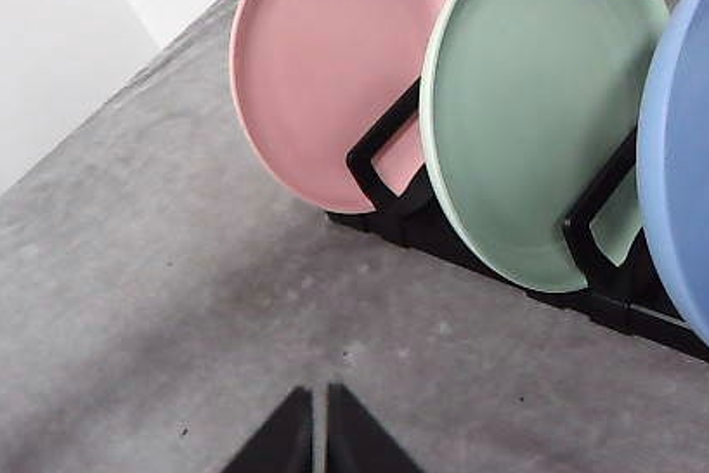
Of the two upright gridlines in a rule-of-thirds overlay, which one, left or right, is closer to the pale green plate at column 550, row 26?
right
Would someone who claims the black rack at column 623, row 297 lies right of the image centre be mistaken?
no
